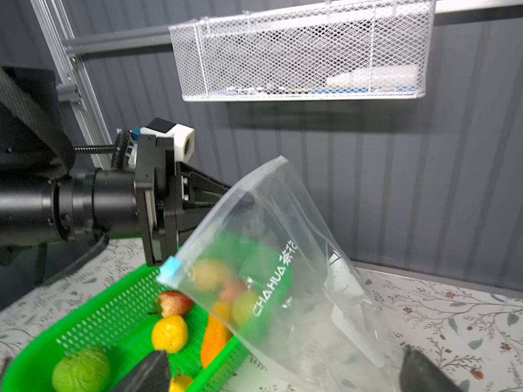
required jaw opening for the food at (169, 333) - 56 millimeters
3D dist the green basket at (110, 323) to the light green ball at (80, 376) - 96 millimeters
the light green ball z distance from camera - 386 millimeters
